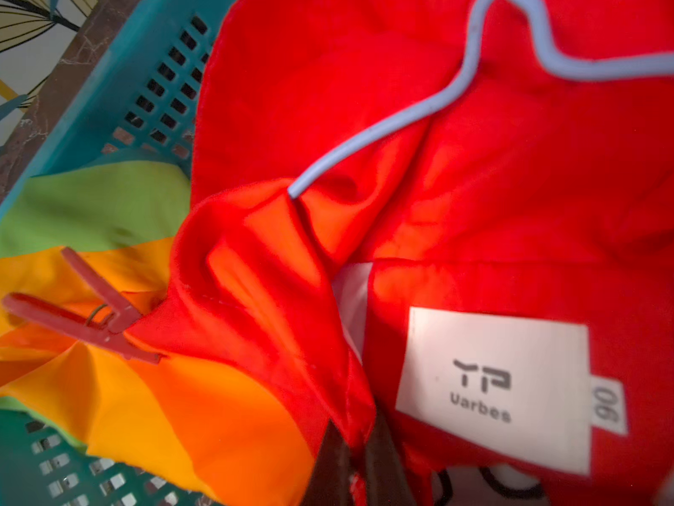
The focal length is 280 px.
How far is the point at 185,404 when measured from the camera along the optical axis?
0.391 feet

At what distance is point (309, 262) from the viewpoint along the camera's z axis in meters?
0.091

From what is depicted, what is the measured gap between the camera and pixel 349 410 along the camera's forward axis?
0.249 feet

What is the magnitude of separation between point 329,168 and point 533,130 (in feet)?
0.201

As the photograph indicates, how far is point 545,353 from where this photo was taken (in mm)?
68

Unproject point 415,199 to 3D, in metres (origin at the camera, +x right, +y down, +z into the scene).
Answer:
(0.027, -0.017, 0.095)

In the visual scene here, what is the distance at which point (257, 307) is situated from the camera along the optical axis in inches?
3.74

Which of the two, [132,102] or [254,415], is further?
[132,102]

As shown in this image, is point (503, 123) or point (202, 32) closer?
point (503, 123)

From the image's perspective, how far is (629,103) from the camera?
0.070m

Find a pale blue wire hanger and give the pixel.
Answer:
(395, 126)

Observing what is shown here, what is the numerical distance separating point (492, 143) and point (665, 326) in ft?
0.190

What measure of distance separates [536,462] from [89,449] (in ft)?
0.567

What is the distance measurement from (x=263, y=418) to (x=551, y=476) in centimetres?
9.0

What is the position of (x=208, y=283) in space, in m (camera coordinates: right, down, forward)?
(-0.047, 0.010, 0.108)

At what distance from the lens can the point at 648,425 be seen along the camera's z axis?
0.184 feet

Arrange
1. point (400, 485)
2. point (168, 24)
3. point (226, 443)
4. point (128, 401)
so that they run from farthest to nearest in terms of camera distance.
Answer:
1. point (168, 24)
2. point (128, 401)
3. point (226, 443)
4. point (400, 485)

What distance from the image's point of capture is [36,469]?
0.415 ft
